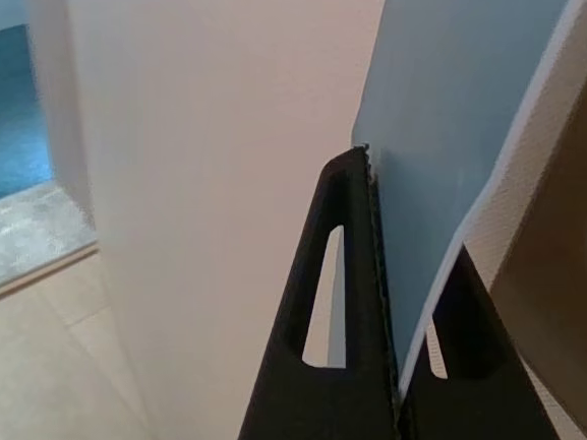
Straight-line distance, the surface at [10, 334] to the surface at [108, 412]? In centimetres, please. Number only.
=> 23.7
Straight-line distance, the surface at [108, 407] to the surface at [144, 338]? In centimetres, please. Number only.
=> 21.3
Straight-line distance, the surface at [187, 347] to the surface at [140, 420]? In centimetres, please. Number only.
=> 44.9
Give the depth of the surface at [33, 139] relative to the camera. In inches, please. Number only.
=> 60.0
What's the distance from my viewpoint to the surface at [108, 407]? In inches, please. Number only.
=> 42.0
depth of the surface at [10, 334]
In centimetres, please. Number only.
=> 114.7
